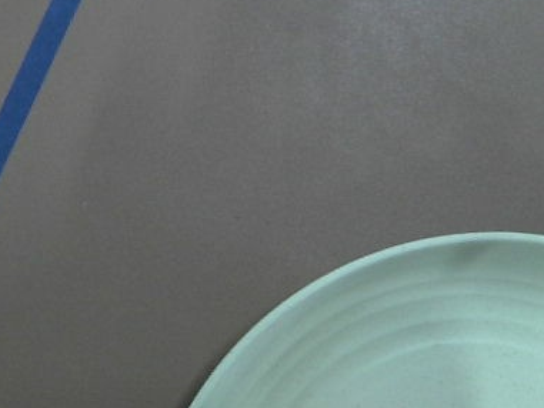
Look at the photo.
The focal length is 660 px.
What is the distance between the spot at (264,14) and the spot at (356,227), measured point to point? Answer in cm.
I'd say 8.3 cm.
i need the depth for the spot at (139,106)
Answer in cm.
23.1 cm or so.
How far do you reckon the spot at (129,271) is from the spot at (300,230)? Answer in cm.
Around 6.2 cm, point to point.
